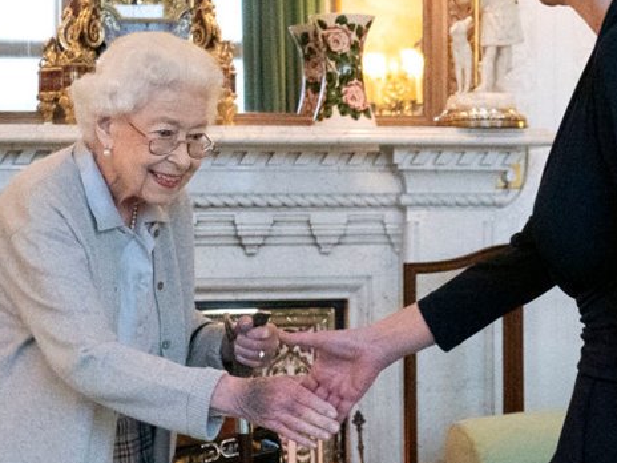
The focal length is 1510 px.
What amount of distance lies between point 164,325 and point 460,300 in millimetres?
681

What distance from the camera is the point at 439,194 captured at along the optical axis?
14.4ft

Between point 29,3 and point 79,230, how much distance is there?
2.10 meters

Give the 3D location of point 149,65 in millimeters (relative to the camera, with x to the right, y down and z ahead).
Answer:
(-249, -261, 2394)

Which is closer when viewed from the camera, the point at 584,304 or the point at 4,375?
the point at 584,304

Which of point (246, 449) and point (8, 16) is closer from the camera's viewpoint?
point (246, 449)

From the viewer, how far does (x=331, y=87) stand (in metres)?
4.26

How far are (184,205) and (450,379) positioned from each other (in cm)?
198

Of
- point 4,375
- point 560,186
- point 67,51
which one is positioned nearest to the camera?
point 560,186

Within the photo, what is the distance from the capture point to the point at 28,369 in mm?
2335

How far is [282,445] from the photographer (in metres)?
4.24

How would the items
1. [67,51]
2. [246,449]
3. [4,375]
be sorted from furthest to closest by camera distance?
[67,51], [246,449], [4,375]

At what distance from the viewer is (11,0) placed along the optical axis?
4.29m

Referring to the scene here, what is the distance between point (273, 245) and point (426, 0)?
861 mm

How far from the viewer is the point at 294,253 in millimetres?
4420

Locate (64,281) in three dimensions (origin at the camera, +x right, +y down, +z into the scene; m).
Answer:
(-0.36, 0.07, 2.27)

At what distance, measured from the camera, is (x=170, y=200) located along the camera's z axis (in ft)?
8.02

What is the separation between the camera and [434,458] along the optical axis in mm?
4436

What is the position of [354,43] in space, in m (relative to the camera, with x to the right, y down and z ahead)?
(0.13, -0.53, 4.25)

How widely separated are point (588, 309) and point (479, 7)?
2732mm

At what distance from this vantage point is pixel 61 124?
4.18m

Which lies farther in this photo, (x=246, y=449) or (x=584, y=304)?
(x=246, y=449)

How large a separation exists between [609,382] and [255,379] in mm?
704
